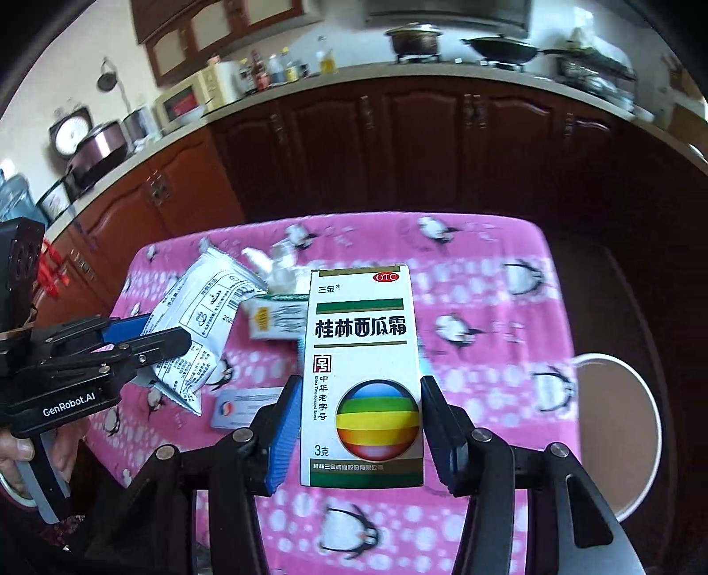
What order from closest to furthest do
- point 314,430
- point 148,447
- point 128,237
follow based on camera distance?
point 314,430
point 148,447
point 128,237

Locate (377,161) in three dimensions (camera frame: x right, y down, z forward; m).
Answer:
(0.090, -0.661, 1.047)

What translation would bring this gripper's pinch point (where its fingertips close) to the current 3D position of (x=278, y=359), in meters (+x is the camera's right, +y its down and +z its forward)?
(-0.090, 0.015, 0.175)

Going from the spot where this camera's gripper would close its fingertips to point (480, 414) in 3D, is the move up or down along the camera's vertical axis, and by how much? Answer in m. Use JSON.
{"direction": "down", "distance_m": 0.056}

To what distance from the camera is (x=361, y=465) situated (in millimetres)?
90

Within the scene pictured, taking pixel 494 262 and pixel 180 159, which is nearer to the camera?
pixel 494 262

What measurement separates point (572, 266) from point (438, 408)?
1.366 m

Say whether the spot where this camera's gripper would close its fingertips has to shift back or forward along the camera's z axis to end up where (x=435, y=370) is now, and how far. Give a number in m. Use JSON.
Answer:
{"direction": "forward", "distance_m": 0.131}

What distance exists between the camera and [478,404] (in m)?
0.229

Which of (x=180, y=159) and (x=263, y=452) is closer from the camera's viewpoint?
(x=263, y=452)

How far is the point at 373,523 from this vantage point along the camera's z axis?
17.8cm

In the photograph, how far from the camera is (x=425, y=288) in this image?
12.85 inches

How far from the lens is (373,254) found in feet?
1.162

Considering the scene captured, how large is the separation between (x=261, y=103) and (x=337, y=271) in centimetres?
123.5

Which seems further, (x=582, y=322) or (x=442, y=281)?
(x=582, y=322)

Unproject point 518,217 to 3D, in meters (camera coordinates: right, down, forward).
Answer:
(0.776, -0.466, 1.084)

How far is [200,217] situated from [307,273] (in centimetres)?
111.5

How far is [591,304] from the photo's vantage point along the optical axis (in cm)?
84.3

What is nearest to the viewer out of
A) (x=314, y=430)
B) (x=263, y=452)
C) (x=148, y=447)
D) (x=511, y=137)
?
(x=263, y=452)

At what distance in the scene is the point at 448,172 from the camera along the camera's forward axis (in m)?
1.014

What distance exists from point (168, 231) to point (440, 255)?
43.31 inches

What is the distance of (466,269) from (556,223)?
118.9cm

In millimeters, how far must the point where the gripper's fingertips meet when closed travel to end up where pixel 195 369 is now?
102

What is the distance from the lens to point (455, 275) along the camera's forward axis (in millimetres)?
321

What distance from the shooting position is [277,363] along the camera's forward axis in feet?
0.986

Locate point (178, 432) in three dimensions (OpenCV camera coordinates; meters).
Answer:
(-0.214, 0.142, 0.254)

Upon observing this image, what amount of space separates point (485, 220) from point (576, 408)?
262 mm
